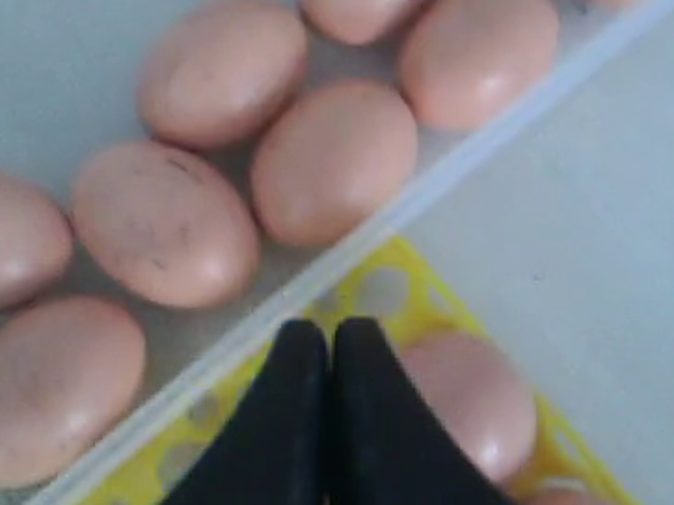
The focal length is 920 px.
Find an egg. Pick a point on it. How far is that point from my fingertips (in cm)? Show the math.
Where the fingertips would meet: at (334, 384), depth ≈ 12.0 cm
Egg: at (164, 224), depth ≈ 25.6 cm
Forward = object depth - fingertip depth = 25.6 - 12.0 = 13.6 cm
Right of the fingertips ≈ -4.8 cm
Down from the fingertips ≈ -0.8 cm
Straight-line distance = √(forward² + right² + down²) = √(13.6² + (-4.8)² + (-0.8)²) = 14.4 cm
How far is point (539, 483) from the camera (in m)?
0.23
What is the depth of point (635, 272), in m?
0.31
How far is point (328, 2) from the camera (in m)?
0.29
